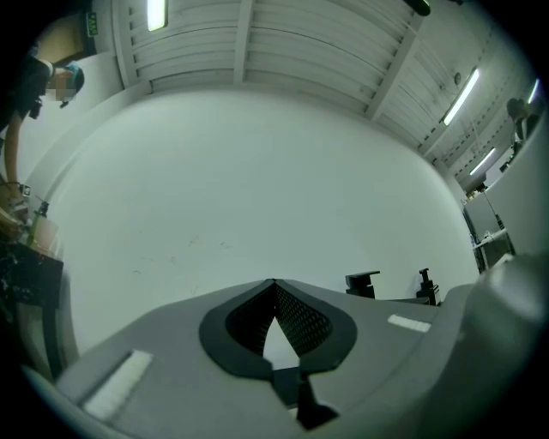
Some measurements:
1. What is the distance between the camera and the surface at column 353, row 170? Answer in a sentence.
The z-distance from the camera to the surface at column 353, row 170 is 49.0 centimeters.
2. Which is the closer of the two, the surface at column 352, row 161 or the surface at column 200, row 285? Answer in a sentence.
Comparing the surface at column 352, row 161 with the surface at column 200, row 285, the nearer to the camera is the surface at column 200, row 285.
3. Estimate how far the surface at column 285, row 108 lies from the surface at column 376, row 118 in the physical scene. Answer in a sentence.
Taking depth into account, the surface at column 376, row 118 and the surface at column 285, row 108 are 198.9 centimeters apart.
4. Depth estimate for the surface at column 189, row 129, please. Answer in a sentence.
Looking through the camera, the surface at column 189, row 129 is about 45.0 centimeters away.
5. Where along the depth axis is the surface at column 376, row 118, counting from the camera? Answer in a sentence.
The surface at column 376, row 118 sits 149.9 centimeters from the camera.
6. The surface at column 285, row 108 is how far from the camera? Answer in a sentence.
By my estimate, the surface at column 285, row 108 is 72.6 centimeters from the camera.
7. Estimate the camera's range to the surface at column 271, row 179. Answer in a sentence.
From where the picture was taken, the surface at column 271, row 179 is about 37.4 centimeters away.
